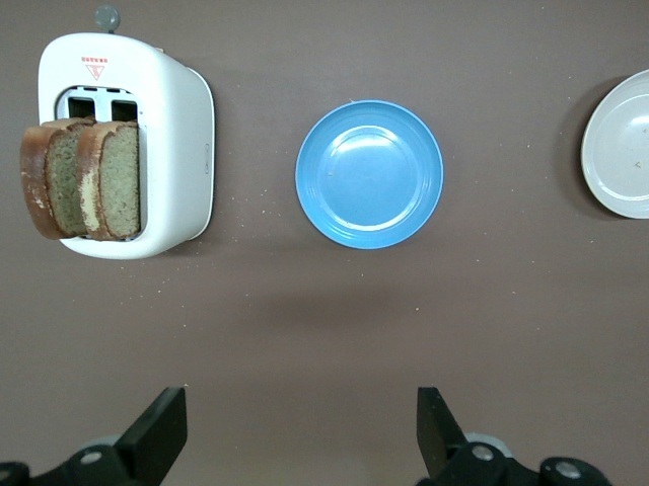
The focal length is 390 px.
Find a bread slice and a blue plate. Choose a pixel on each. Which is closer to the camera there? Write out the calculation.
Bread slice: pixel (106, 151), depth ≈ 32.7 cm
Blue plate: pixel (370, 169), depth ≈ 54.2 cm
Compare the depths: 32.7 < 54.2
Answer: bread slice
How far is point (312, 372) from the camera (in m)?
0.613
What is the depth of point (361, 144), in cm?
53.4
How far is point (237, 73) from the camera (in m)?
0.520
